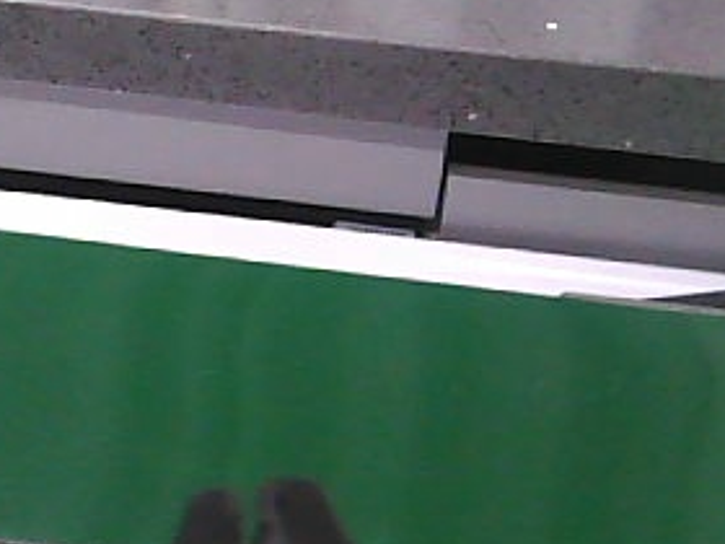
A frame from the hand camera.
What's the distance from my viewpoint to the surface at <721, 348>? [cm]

approximately 40.2 centimeters

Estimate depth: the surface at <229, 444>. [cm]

approximately 32.6 centimeters

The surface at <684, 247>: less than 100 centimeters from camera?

yes

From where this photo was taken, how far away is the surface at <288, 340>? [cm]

approximately 37.4 centimeters

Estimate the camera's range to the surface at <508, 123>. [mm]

approximately 579 millimeters

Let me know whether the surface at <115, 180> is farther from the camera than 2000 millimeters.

no

